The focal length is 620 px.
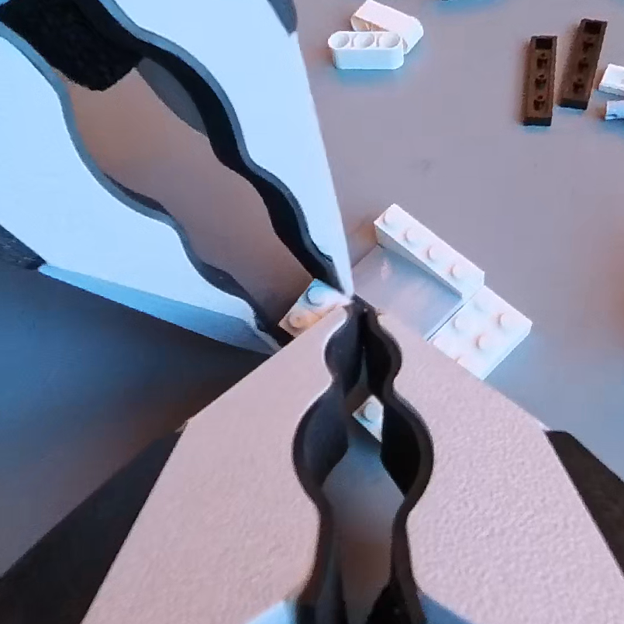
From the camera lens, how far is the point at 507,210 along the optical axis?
175 millimetres

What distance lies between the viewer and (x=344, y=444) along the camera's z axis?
0.109 meters

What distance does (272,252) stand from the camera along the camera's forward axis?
186mm

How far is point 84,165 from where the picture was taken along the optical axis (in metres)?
0.124

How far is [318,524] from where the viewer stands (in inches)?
3.06

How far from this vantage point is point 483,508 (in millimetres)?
78
